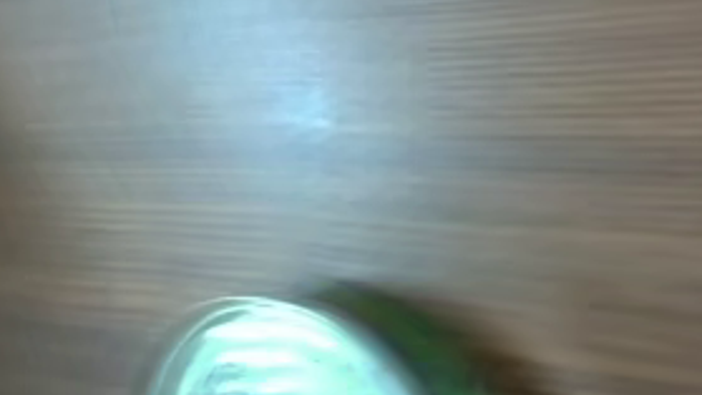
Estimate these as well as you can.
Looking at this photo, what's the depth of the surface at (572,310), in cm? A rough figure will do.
Somewhere near 18 cm.
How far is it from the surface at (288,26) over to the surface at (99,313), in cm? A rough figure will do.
It comes to 10 cm.
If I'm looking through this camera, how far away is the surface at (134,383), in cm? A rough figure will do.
Depth: 24 cm.
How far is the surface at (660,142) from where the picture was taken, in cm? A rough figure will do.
Roughly 17 cm from the viewpoint.
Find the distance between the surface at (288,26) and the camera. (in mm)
209 mm from the camera.
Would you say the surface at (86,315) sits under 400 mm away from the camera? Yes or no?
yes
